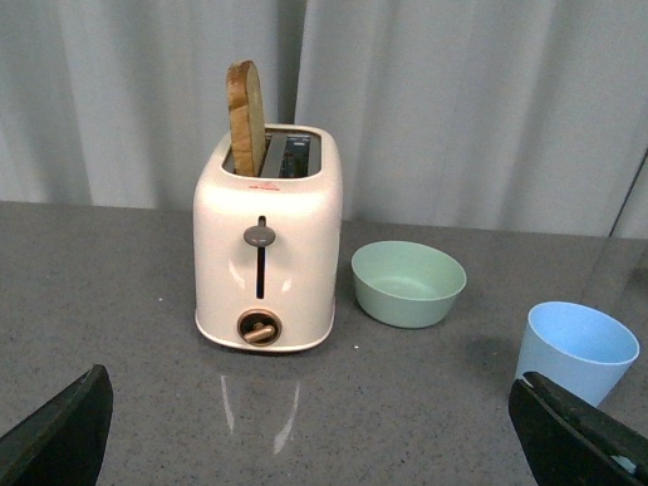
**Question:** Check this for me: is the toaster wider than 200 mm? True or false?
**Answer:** false

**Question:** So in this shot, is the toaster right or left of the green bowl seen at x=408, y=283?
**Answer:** left

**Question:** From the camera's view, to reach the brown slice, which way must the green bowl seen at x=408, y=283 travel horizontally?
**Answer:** left

